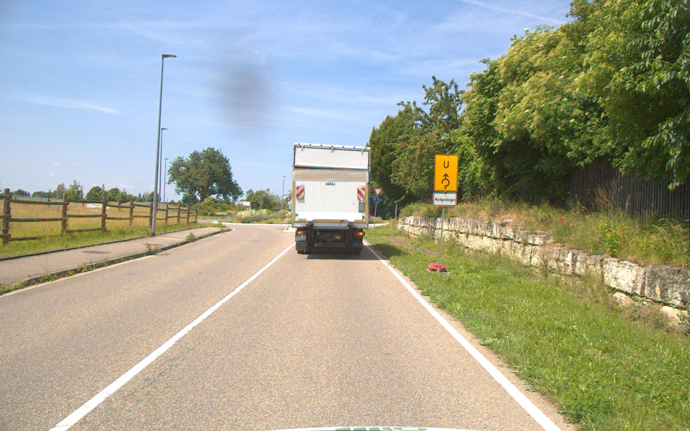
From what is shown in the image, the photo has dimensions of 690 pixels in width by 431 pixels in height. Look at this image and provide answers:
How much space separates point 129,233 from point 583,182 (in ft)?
60.4

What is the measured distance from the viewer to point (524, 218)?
16294 millimetres

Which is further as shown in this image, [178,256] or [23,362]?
[178,256]

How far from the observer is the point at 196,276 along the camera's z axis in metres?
13.6

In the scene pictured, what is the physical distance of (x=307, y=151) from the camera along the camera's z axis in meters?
18.7

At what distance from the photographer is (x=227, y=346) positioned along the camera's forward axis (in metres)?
6.71

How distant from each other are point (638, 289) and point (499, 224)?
27.4ft

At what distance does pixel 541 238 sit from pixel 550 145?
8.85 ft

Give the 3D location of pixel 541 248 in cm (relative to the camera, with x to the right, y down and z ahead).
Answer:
(461, 85, 1404)

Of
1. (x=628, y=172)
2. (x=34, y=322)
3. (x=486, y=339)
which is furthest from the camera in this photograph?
(x=628, y=172)

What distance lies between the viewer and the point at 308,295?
11.1 meters

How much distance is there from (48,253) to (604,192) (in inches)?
598

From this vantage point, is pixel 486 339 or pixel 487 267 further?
pixel 487 267

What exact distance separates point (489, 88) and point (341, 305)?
12.0m

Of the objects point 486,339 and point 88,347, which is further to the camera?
point 486,339

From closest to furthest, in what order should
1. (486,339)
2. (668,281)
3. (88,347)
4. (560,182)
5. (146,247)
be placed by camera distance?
(88,347) → (486,339) → (668,281) → (560,182) → (146,247)

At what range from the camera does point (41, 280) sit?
11443mm

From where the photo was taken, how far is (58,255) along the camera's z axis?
15657 millimetres

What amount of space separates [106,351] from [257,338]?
1751mm

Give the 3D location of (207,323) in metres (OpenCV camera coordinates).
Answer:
(-2.01, 1.49, 8.18)

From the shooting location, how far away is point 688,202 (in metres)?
12.2

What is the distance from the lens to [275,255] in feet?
68.4

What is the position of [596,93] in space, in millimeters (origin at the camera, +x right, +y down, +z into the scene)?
(4408, -2024, 10396)
